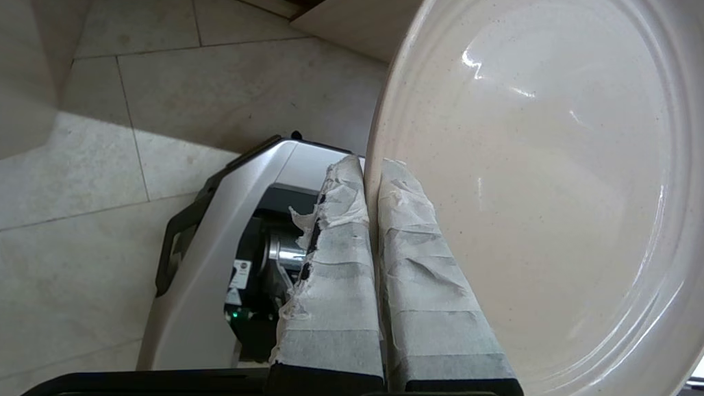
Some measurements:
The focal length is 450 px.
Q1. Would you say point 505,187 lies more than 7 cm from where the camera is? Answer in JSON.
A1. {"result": true}

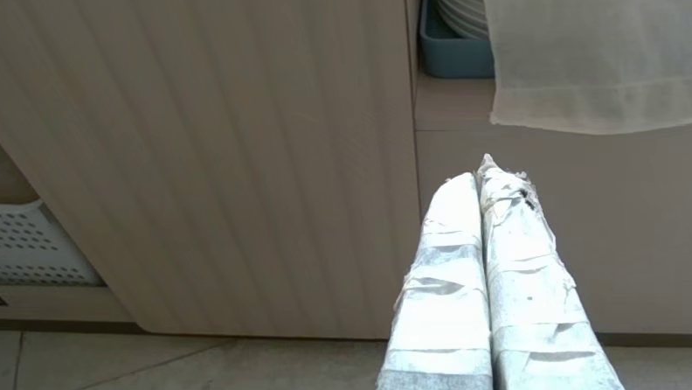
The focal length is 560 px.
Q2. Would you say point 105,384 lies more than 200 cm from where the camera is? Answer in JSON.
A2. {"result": false}

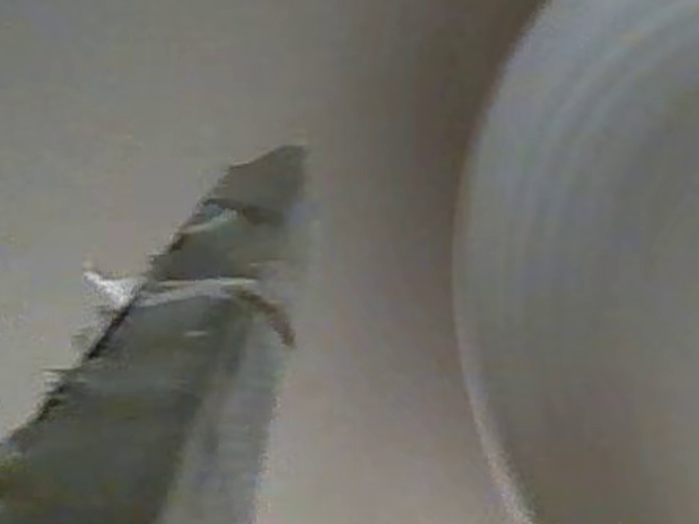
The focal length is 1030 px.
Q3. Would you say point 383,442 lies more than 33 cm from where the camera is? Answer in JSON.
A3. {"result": false}

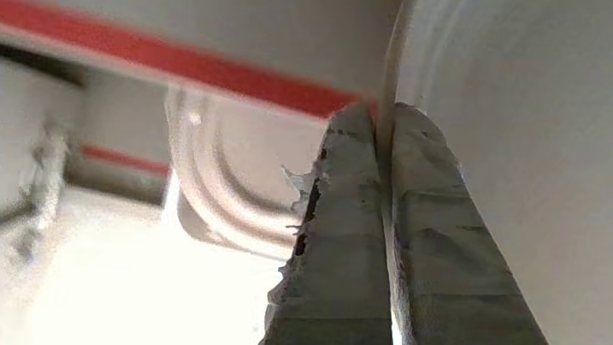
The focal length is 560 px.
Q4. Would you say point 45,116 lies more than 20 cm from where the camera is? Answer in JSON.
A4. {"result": true}

